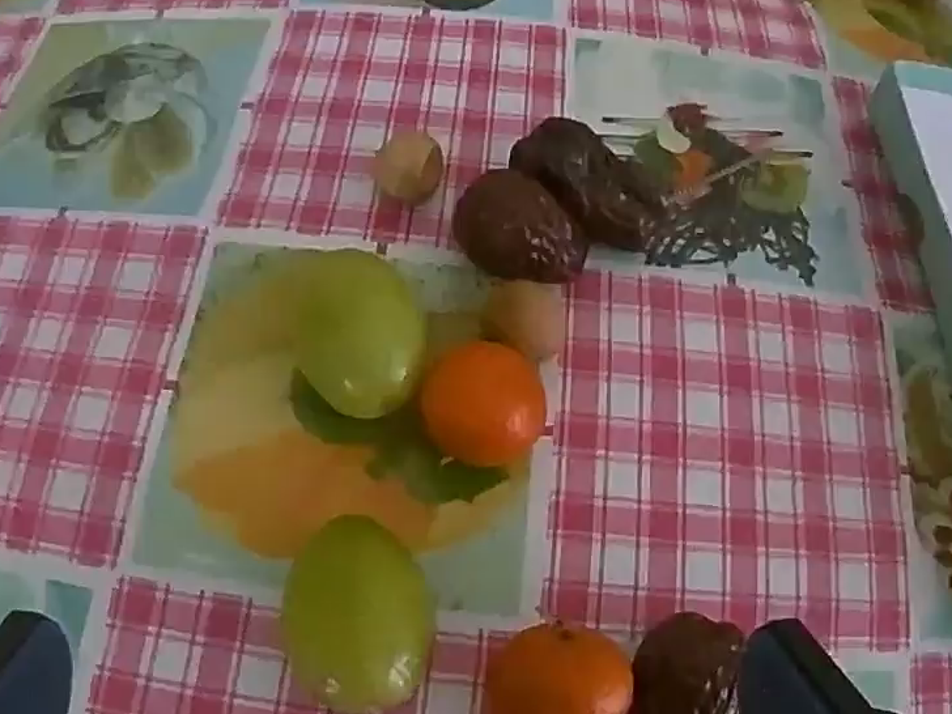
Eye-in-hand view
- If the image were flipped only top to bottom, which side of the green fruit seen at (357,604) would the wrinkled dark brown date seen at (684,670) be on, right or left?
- right
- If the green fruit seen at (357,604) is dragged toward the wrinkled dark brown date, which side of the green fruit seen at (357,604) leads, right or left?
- right
